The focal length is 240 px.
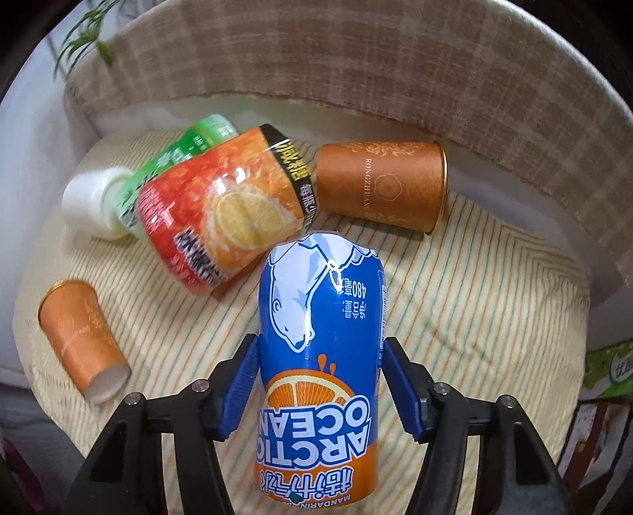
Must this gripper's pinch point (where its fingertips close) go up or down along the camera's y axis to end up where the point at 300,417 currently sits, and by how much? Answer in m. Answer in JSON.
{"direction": "down", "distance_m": 0.021}

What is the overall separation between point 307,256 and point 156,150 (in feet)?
1.006

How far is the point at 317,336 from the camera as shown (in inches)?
3.69

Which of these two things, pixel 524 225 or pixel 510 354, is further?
pixel 524 225

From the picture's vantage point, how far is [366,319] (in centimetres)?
10.1

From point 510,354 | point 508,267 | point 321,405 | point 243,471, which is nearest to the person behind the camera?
point 321,405

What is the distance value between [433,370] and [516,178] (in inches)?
6.93

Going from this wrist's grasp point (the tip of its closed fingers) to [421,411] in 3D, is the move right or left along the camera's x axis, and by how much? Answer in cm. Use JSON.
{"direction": "right", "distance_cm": 3.2}

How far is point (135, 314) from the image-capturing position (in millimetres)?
166

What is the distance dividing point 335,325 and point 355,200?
0.095 meters

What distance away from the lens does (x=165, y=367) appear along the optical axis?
15.1 cm

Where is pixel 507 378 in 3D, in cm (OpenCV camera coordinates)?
(15.2, 8.5, 13.9)

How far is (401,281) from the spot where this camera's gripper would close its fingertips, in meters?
0.082

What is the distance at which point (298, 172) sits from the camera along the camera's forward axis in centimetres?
13.1

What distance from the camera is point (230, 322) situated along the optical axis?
16.5cm

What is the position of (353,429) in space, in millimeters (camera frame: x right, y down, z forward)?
(14, 64, 85)

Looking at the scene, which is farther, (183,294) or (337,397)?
(183,294)

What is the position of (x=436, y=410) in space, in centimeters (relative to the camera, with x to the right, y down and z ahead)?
(3.9, 4.6, 6.6)

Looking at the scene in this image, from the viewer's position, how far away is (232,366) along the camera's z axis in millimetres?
86

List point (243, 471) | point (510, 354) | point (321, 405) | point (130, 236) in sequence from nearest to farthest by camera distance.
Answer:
point (321, 405), point (243, 471), point (510, 354), point (130, 236)

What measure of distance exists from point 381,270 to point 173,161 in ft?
0.562

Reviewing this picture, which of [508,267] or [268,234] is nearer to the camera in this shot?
[268,234]

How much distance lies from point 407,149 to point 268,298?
12.9 cm

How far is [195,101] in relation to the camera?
7.95 inches

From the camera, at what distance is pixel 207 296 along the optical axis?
0.565ft

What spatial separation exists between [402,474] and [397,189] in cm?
19.6

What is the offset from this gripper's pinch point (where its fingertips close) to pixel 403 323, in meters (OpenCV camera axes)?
(0.059, 0.000, 0.035)
